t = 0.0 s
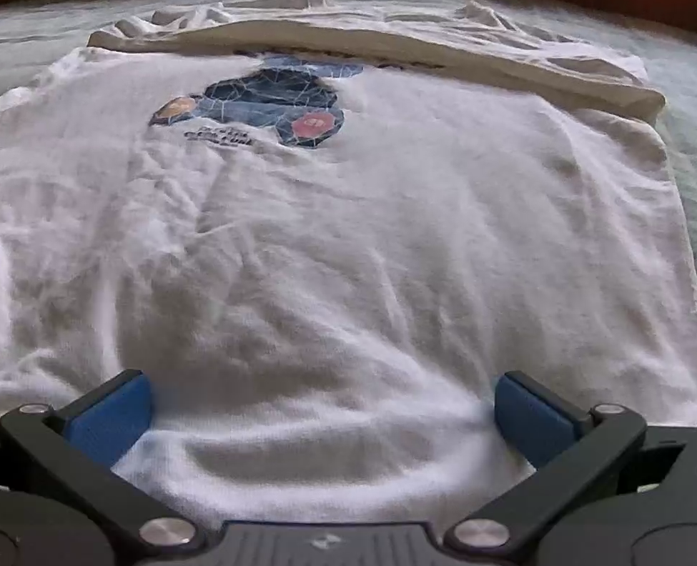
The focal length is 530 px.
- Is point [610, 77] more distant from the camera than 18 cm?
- yes
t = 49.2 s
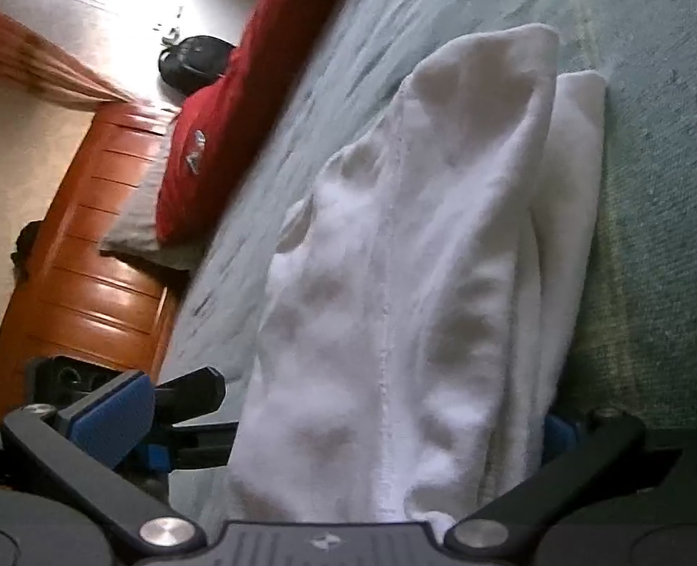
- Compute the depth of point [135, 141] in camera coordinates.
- ~184.3 cm
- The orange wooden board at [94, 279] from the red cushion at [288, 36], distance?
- ~116.8 cm
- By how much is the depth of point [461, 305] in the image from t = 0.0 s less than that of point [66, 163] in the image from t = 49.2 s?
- 159.0 cm
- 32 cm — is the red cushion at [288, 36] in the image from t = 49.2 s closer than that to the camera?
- no
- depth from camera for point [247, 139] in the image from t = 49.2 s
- ~102.2 cm
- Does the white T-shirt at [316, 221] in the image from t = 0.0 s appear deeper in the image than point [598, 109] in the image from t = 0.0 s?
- no
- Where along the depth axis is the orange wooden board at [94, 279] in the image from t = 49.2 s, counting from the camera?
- ~159.9 cm
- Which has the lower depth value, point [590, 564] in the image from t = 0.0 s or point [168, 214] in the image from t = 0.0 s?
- point [590, 564] in the image from t = 0.0 s
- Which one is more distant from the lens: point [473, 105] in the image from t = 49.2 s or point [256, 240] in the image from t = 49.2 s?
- point [256, 240] in the image from t = 49.2 s
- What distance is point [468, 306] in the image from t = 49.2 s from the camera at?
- ~11.7 cm
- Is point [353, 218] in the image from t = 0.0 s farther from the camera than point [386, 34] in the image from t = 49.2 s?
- no
